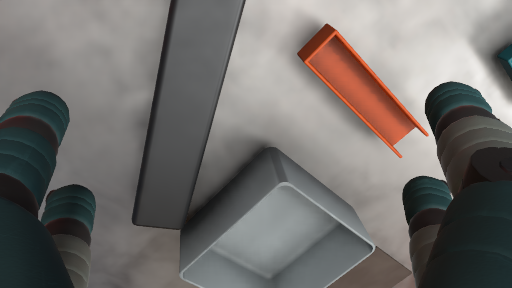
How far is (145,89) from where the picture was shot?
305 millimetres

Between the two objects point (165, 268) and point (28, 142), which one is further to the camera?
point (165, 268)

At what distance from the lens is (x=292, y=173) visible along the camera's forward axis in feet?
1.040

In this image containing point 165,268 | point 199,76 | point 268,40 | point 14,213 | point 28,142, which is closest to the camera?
point 14,213

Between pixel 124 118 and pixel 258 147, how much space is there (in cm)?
12.6

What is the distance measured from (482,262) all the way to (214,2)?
0.233 meters

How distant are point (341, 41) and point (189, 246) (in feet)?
0.741

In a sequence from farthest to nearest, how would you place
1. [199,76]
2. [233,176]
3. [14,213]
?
[233,176] > [199,76] > [14,213]

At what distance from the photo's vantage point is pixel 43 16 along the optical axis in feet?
0.867

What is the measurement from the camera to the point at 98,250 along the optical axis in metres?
0.390

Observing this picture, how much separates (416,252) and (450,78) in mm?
294

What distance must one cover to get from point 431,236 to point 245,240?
0.309 metres

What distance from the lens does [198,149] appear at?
11.99 inches

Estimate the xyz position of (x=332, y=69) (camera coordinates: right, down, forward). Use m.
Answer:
(0.065, -0.064, 0.309)

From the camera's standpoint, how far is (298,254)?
0.423m

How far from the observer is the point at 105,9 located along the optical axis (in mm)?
268

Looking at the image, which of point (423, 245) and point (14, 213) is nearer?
point (14, 213)

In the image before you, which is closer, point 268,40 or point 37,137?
point 37,137

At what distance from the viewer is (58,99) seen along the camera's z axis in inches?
4.46

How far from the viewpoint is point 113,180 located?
1.138 feet

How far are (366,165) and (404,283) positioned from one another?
0.772 ft

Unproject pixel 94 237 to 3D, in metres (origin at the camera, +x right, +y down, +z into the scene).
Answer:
(-0.170, 0.098, 0.379)

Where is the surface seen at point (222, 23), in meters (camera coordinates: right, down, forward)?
(-0.024, -0.085, 0.254)
